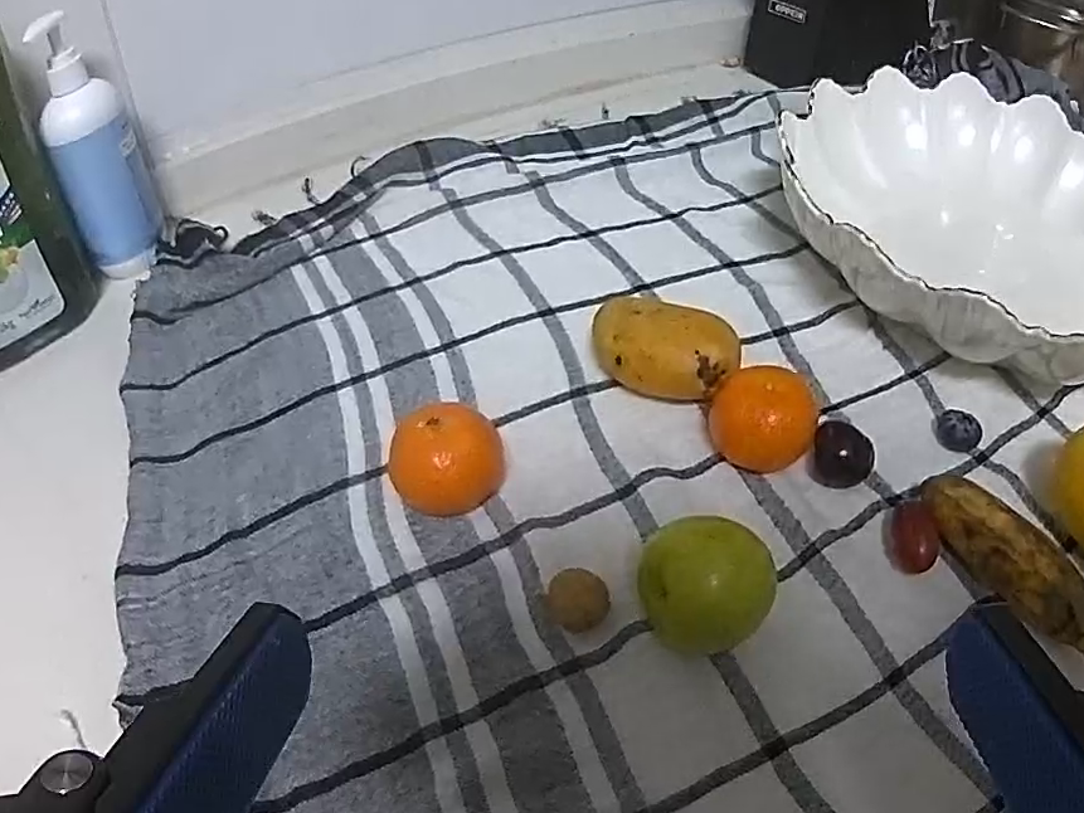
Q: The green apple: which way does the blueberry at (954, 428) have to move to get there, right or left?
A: left
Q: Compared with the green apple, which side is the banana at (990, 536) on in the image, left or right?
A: right
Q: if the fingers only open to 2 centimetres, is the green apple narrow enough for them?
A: no
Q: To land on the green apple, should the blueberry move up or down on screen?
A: down
